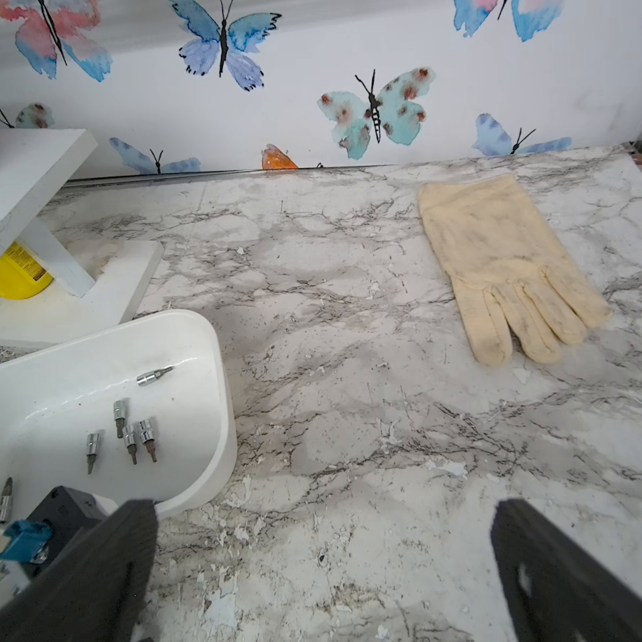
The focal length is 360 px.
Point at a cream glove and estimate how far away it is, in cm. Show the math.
Location: (521, 286)
Edge pixels: (453, 288), (562, 246)
Apparent size = √((562 − 453)² + (288 − 246)²) = 117 px
Real size ≈ 13.0 cm
Distance from the camera = focal length × real size / apparent size = 360 × 13.0 / 117 = 40.0 cm
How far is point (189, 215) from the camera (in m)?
0.510
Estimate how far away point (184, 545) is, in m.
0.288
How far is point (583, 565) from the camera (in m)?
0.071
